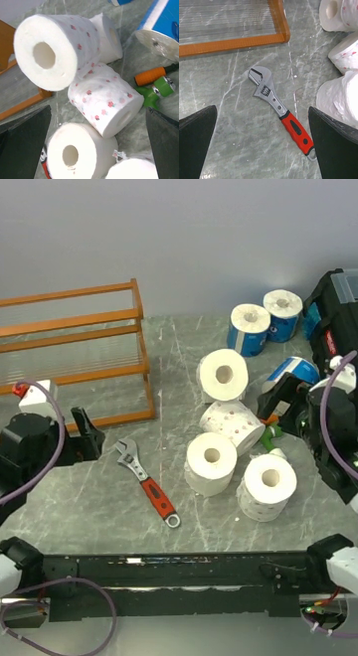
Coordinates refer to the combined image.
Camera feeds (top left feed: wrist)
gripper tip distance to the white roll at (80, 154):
16.7 centimeters
